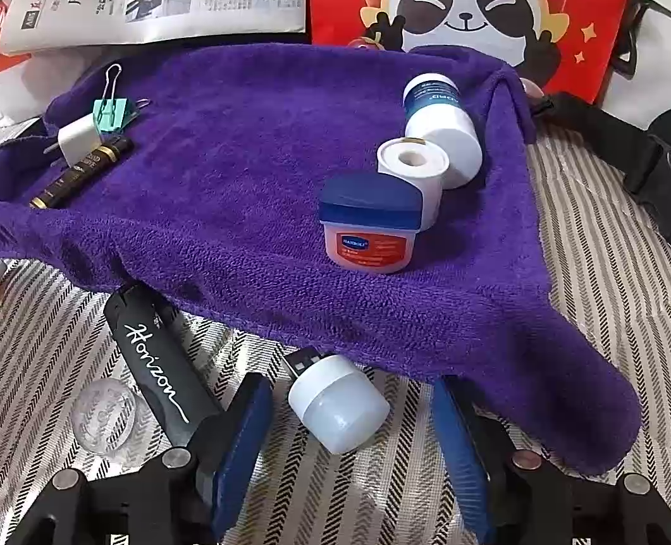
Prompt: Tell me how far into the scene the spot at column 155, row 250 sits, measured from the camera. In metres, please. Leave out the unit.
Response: 0.120

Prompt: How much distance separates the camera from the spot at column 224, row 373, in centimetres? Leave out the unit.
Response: 12.8

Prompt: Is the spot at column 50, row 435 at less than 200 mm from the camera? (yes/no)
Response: Yes.

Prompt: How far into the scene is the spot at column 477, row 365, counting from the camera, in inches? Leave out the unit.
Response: 4.2

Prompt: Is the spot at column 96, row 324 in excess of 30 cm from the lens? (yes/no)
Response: No.

